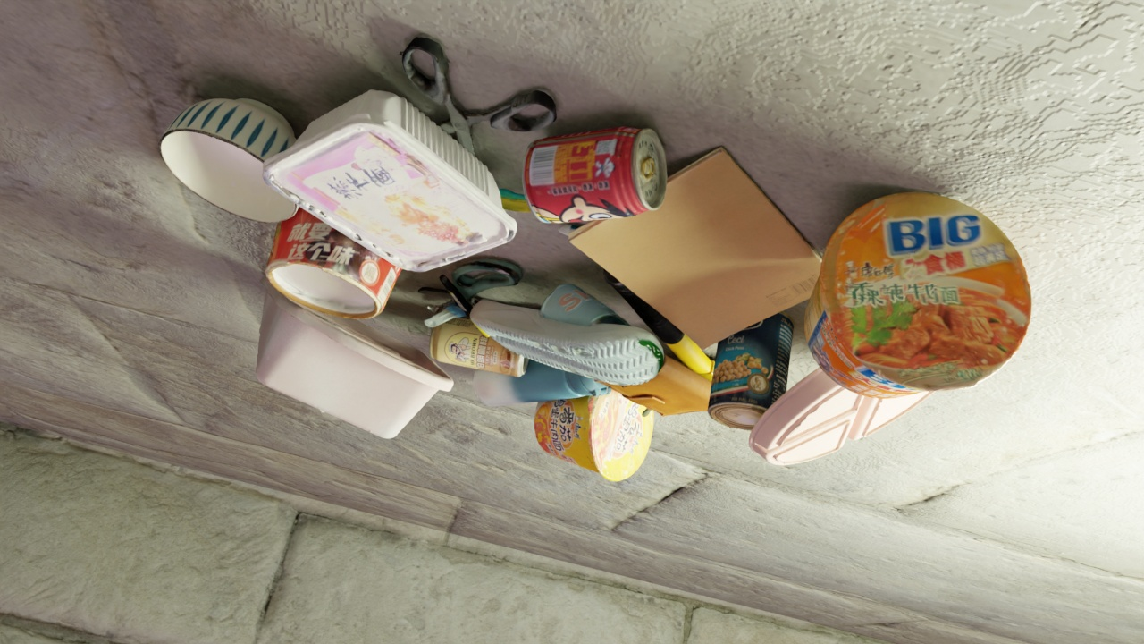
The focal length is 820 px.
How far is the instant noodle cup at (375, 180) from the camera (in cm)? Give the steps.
Edge pixels: (312, 121), (477, 254)
Real span ≈ 17.1 cm
Span in pixels = √((477 − 312)² + (254 − 121)²) = 212 px
Distance from the camera = focal length × real span / span in pixels = 820 × 17.1 / 212 = 66.1 cm
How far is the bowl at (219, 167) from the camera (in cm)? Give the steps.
Edge pixels: (160, 141), (294, 140)
Real span ≈ 11.3 cm
Span in pixels = √((294 − 160)² + (141 − 140)²) = 134 px
Distance from the camera = focal length × real span / span in pixels = 820 × 11.3 / 134 = 69.1 cm
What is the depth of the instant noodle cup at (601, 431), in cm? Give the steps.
Edge pixels: (534, 428), (653, 428)
Real span ≈ 15.7 cm
Span in pixels = 653 − 534 = 119 px
Distance from the camera = focal length × real span / span in pixels = 820 × 15.7 / 119 = 108.2 cm
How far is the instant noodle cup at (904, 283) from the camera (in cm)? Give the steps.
Edge pixels: (808, 307), (1032, 305)
Real span ≈ 17.4 cm
Span in pixels = √((1032 − 808)² + (307 − 305)²) = 224 px
Distance from the camera = focal length × real span / span in pixels = 820 × 17.4 / 224 = 63.7 cm
